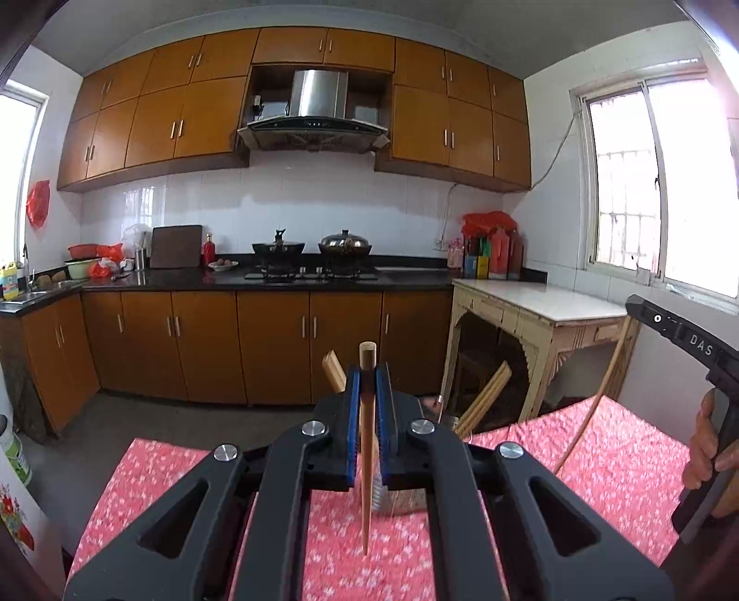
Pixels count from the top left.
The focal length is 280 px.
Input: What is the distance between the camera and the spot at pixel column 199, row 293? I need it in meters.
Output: 1.249 m
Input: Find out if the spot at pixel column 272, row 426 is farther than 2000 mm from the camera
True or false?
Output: False
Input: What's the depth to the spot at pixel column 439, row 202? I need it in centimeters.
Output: 200.4 cm
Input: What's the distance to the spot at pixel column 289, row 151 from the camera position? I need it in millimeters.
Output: 1696 mm
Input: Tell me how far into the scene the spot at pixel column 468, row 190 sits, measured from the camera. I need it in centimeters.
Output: 203.4 cm
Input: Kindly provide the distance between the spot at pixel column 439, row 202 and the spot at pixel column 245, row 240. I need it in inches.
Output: 55.7 in
